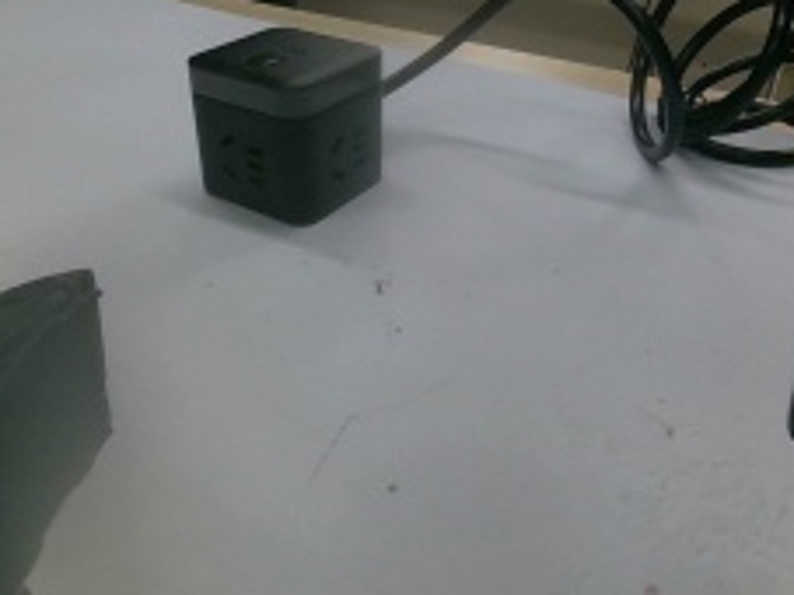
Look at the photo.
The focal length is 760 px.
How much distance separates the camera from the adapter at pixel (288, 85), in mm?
270 millimetres
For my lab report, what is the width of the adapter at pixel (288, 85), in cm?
7.2 centimetres
